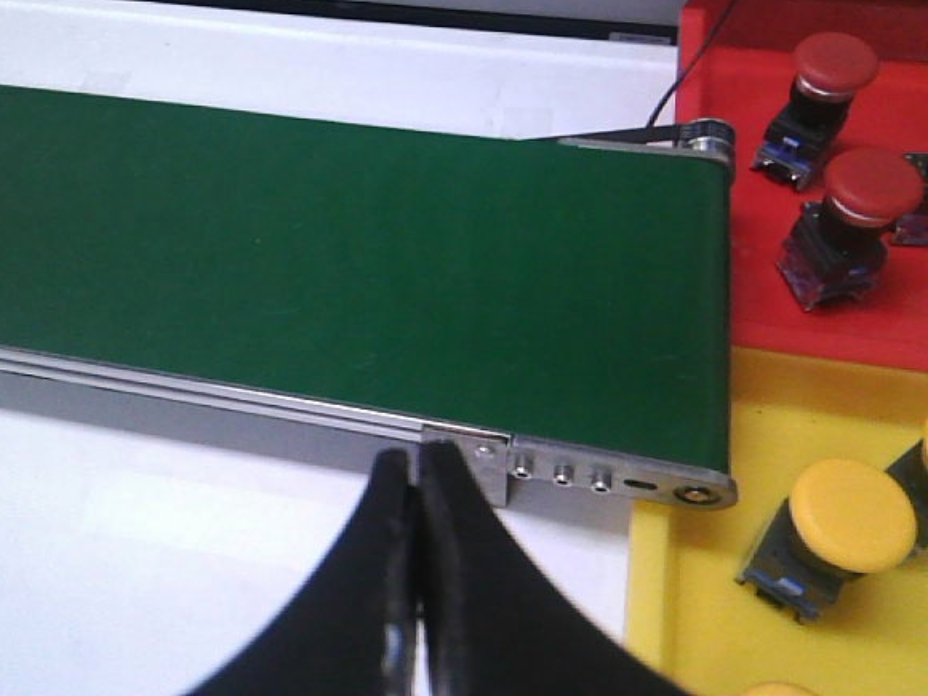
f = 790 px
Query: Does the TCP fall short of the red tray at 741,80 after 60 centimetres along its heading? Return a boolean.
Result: false
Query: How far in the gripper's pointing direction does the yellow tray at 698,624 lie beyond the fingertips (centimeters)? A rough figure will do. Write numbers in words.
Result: fifteen centimetres
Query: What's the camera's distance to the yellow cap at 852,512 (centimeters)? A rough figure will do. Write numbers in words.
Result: twenty-six centimetres
